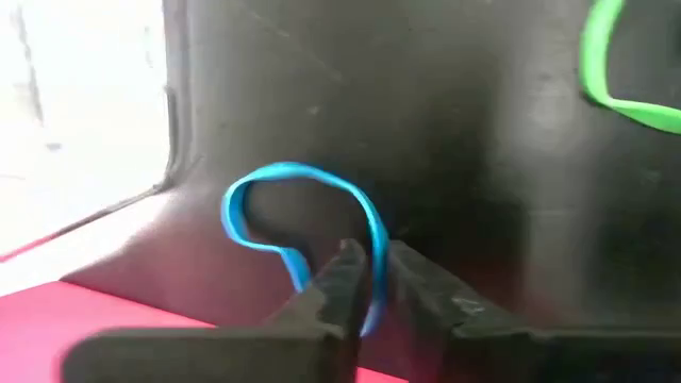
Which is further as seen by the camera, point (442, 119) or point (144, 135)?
point (144, 135)

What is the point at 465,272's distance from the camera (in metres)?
0.109

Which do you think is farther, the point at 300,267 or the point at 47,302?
the point at 47,302

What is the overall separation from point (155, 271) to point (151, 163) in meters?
0.048

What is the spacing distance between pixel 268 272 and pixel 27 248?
0.136 metres

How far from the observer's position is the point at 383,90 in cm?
10.3

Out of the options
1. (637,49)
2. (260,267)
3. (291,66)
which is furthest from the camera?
(260,267)

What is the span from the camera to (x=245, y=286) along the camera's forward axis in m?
0.136

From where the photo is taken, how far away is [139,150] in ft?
0.442

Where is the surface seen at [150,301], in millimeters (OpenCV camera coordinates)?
(-86, 48, 153)

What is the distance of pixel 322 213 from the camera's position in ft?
0.390

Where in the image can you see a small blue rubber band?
(284, 173)

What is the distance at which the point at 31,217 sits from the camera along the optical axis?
0.538 ft

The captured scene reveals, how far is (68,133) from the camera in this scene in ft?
0.470

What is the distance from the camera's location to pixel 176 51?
120 millimetres

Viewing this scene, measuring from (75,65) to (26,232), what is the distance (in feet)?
0.304

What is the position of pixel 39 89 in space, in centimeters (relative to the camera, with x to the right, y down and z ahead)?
(-12.6, -4.4, 14.2)

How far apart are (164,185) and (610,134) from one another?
0.148m
